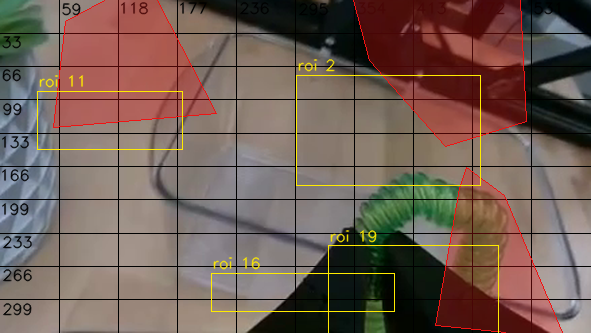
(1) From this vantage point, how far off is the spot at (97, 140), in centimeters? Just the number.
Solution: 32.7
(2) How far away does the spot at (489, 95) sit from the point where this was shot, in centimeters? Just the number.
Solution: 50.1
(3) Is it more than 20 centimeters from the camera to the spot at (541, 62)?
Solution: Yep.
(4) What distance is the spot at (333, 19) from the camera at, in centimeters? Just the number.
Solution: 48.5
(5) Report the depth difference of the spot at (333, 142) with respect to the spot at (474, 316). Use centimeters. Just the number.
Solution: 33.8
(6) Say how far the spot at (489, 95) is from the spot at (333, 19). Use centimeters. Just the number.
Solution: 20.3
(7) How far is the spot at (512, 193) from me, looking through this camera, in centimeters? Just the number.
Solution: 43.4
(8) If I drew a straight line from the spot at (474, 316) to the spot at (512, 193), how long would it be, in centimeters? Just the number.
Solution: 42.2
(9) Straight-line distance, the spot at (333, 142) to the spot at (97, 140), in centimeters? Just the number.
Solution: 19.3
